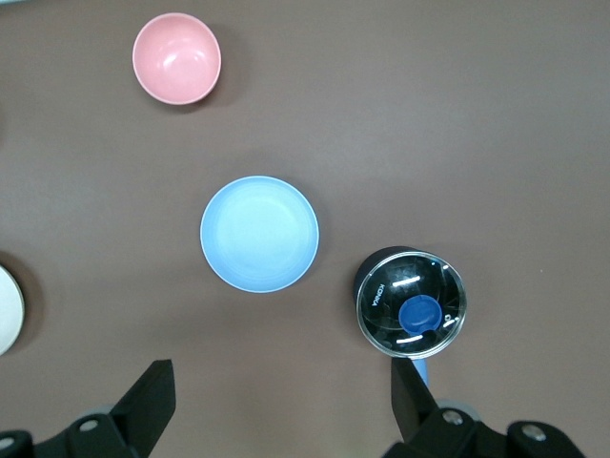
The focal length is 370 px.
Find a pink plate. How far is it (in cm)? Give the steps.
Location: (176, 50)
Edges: (132, 58), (220, 58)
Size in the image = 220 - 132 = 88 px
Real size ≈ 13.7 cm
Depth = focal length × real size / size in the image = 370 × 13.7 / 88 = 57.6 cm
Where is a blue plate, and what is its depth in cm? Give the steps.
Location: (259, 223)
Edges: (218, 192), (301, 276)
Size in the image = √((301 - 218)² + (276 - 192)²) = 118 px
Real size ≈ 19.9 cm
Depth = focal length × real size / size in the image = 370 × 19.9 / 118 = 62.4 cm
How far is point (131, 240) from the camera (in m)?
0.646
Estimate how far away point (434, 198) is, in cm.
63.7
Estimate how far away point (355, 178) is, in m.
0.635
